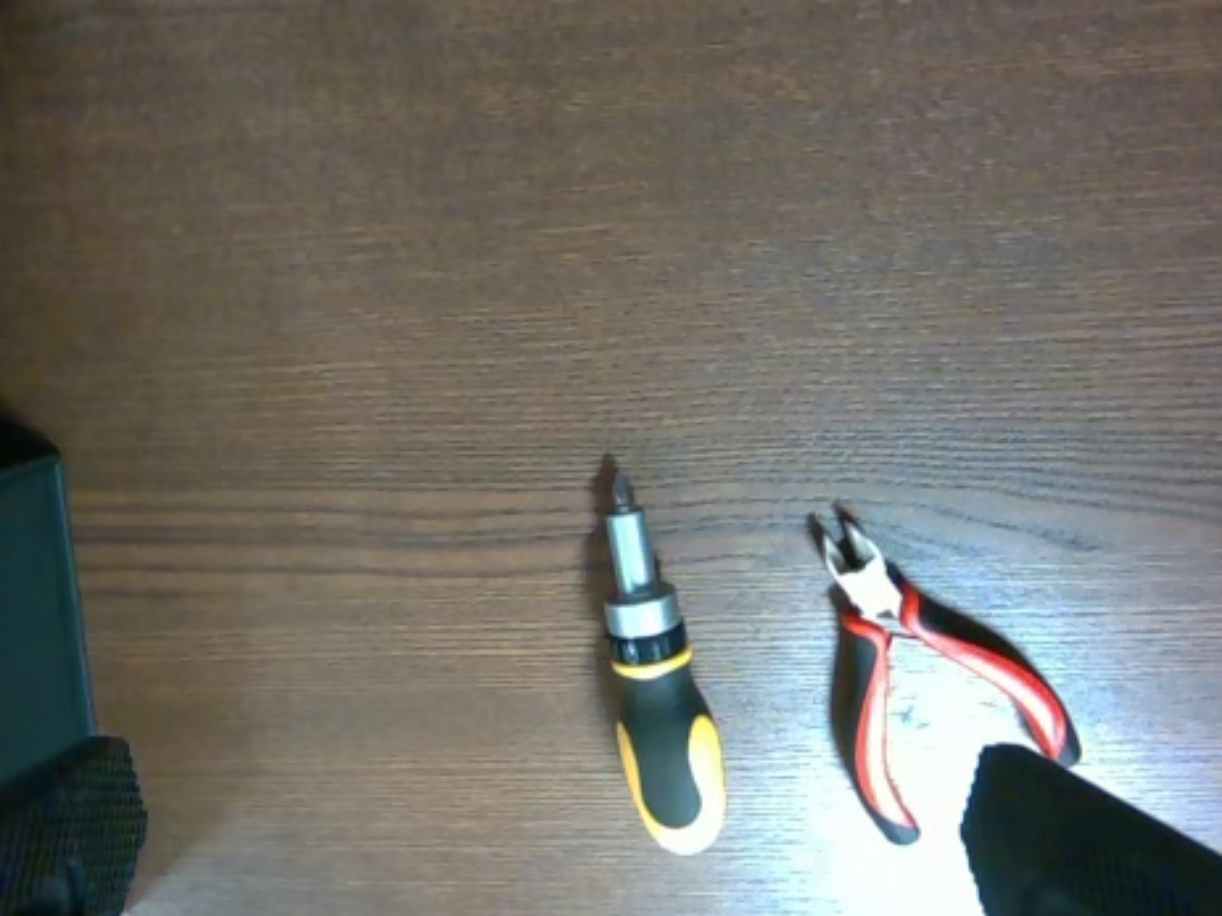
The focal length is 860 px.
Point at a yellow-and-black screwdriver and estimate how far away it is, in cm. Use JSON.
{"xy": [669, 735], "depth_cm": 25.3}
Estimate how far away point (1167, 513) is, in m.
0.257
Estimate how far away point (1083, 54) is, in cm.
22.6
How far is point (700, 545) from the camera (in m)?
0.266
